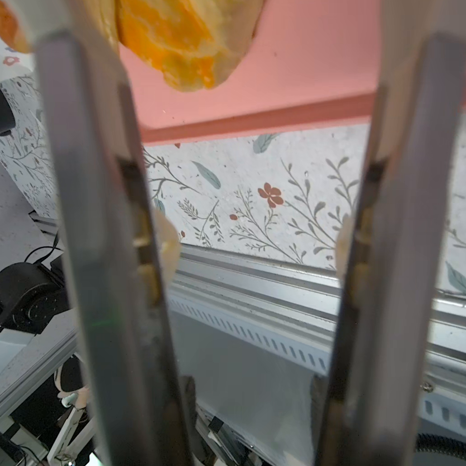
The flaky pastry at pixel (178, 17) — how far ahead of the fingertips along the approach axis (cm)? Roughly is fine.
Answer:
Roughly 8 centimeters
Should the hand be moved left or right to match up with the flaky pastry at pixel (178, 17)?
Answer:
Left
